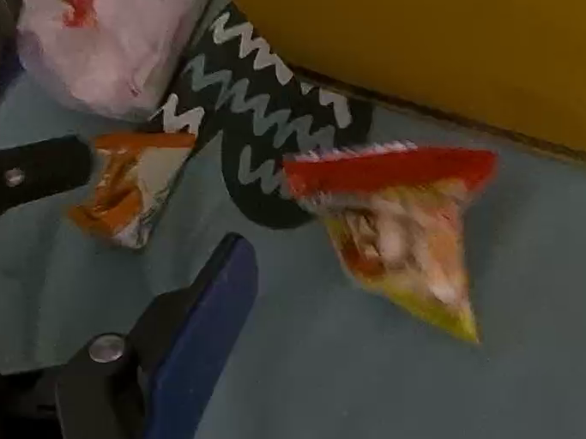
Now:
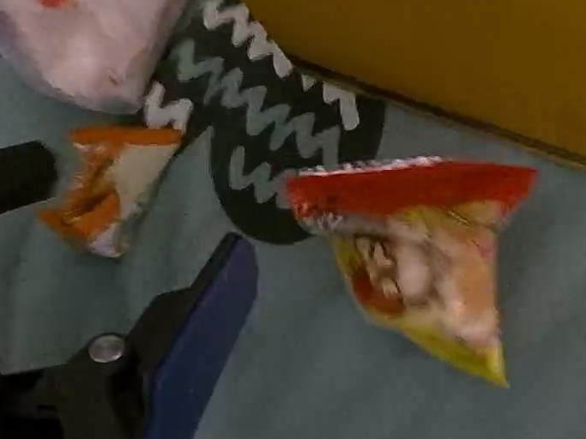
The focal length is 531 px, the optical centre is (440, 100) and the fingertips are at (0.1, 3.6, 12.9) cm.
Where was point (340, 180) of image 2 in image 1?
[330, 165]
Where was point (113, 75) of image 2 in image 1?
[132, 86]
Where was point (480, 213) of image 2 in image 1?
[448, 189]
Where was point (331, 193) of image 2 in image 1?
[323, 176]
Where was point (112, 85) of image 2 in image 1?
[132, 95]
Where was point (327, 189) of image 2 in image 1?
[319, 173]
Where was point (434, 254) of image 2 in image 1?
[410, 224]
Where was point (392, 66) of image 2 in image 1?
[376, 71]
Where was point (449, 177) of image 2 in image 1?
[422, 161]
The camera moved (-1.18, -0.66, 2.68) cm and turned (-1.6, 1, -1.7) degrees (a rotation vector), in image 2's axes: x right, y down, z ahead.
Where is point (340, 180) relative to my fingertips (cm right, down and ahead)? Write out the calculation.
Match in image 1: (330, 165)
Lens distortion: small
With the camera's turn undone = (330, 165) rotated by (1.6, -1, 1.7) degrees = (319, 147)
Shift in y = 147 - 180 = -33 px
Pixels from centre = 147 - 100 = 47 px
Depth = (focal length * move down - pixels from centre * move ahead) / shift = (531 * (-0.66) - 47 * 2.68) / (-33) = (-350.46 - 125.96) / (-33) = -476.42 / (-33) = 14.4 cm
Right of the camera = (x - centre x) * depth / focal length = (340 - 440) * 14.4 / 531 = -2.7 cm
Down from the camera = (y - centre y) * depth / focal length = (180 - 100) * 14.4 / 531 = 2.2 cm
Offset = (right, down, depth) - fingertips = (-2.7, 2.2, 14.4) - (0.1, 3.6, 12.9) = (-2.8, -1.4, 1.5) cm
Would the fingertips close on that exact spot? no
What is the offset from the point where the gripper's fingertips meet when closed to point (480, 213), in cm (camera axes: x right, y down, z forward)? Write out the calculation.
Match in image 1: (448, 189)
Lens distortion: small
With the camera's turn undone = (448, 189) rotated by (1.6, -1, 1.7) degrees = (436, 174)
Shift in x = 436 - 480 = -44 px
Pixels from centre = 436 - 440 = -4 px
Depth = (focal length * move right - pixels from centre * move ahead) / shift = (531 * (-1.18) - (-4) * 2.68) / (-44) = (-626.58 - (-10.72)) / (-44) = -615.86 / (-44) = 14.0 cm
Right of the camera = (x - centre x) * depth / focal length = (480 - 440) * 14.0 / 531 = 1.1 cm
Down from the camera = (y - centre y) * depth / focal length = (213 - 100) * 14.0 / 531 = 3.0 cm
Offset = (right, down, depth) - fingertips = (1.1, 3.0, 14.0) - (0.1, 3.6, 12.9) = (1.0, -0.6, 1.1) cm
Would the fingertips close on that exact spot? maybe
